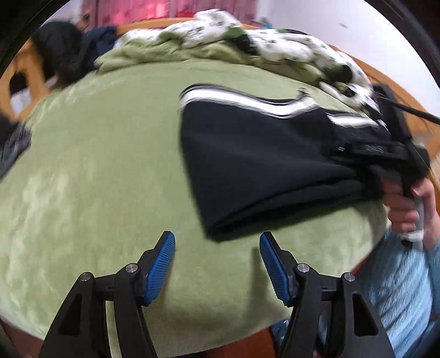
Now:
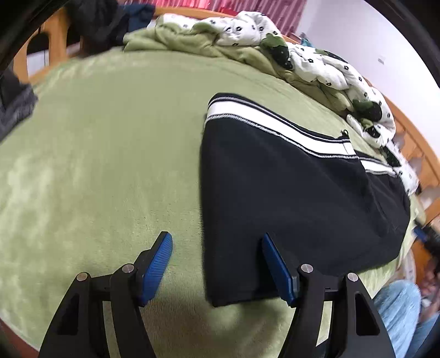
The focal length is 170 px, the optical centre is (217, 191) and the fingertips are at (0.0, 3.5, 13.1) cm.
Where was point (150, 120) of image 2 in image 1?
[138, 125]
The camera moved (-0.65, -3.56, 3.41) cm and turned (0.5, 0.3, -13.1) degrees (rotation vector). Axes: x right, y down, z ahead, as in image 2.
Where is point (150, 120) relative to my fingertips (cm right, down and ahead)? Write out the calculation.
Same point in image 1: (138, 125)
Lens distortion: too large to triangulate
Depth by eye: about 20.1 cm
Right of the camera: about -8.9 cm
Down from the camera: about -9.5 cm
Offset = (right, down, depth) - fingertips = (-8.9, -9.5, 20.1) - (0.0, 3.5, 13.1) = (-8.9, -13.0, 7.0) cm
Between the fingers? no
